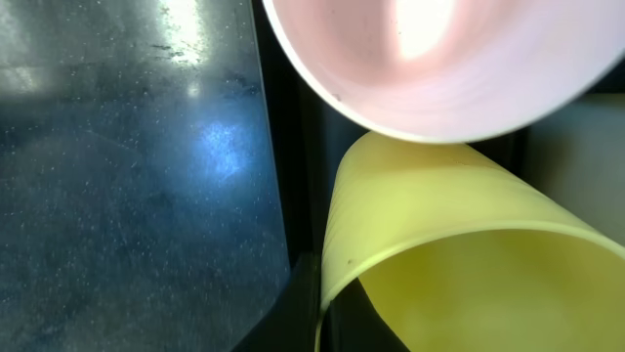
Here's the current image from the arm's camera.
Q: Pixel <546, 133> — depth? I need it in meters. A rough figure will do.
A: Approx. 0.14 m.
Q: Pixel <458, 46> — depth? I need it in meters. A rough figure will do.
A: Approx. 0.12 m.
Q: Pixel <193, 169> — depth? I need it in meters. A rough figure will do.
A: Approx. 0.16 m.
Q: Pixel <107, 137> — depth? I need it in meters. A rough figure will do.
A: Approx. 0.16 m.
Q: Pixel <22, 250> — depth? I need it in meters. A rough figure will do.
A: Approx. 0.18 m.
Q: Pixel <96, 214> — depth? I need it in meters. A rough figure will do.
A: Approx. 0.17 m.
